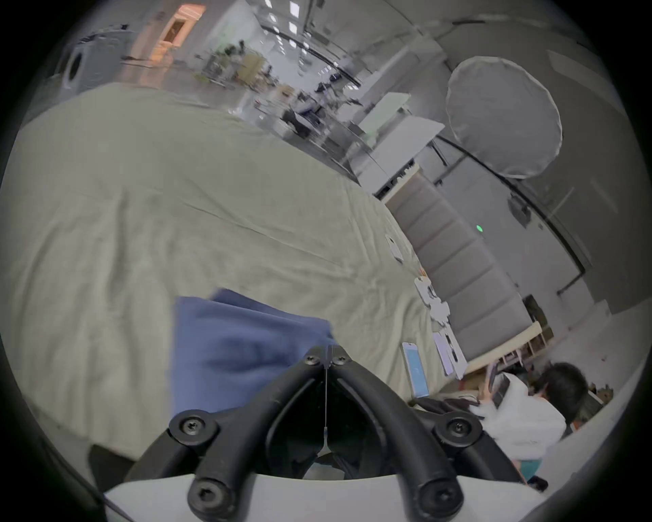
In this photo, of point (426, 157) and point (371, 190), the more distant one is point (426, 157).
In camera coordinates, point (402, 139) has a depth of 9 feet.
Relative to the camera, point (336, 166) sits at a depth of 12 feet.
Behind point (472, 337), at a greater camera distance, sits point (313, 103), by 8 feet.
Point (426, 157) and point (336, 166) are 22 feet apart.
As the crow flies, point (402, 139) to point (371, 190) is 4 feet.
